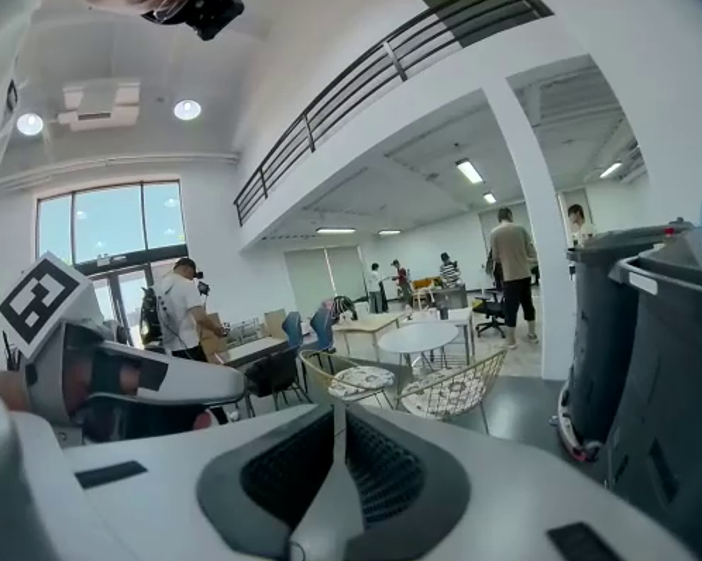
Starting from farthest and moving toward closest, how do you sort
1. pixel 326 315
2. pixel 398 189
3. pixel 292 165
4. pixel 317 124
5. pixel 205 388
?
pixel 398 189
pixel 292 165
pixel 317 124
pixel 326 315
pixel 205 388

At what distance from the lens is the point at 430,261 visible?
6.43m

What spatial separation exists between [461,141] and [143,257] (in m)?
6.32

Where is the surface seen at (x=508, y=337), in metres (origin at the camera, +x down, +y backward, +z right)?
(0.779, -2.623, 2.271)

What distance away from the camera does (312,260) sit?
635.9 centimetres

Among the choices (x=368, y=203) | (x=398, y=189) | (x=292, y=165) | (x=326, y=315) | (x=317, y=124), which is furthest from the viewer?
(x=368, y=203)

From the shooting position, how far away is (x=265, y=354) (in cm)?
179.9

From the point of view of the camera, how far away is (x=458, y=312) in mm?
2143

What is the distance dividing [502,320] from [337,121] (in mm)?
4063

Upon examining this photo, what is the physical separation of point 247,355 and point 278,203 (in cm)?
259.2

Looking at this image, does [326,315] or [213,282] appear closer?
[326,315]

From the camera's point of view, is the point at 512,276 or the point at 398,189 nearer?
the point at 512,276

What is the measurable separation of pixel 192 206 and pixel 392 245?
5.82 m

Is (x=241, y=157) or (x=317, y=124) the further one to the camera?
(x=241, y=157)

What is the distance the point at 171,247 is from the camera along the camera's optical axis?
13.030 feet

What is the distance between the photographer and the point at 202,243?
14.166 feet

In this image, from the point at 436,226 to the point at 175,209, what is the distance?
7046 mm

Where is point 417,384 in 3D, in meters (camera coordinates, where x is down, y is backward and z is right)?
(0.545, -1.030, 0.362)

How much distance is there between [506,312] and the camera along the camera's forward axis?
2.65 m

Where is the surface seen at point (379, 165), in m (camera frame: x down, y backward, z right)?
(-1.536, -2.681, 0.393)

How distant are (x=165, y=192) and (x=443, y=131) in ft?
18.87

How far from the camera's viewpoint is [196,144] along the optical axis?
12.797 ft

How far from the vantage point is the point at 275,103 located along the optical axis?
3.29 meters
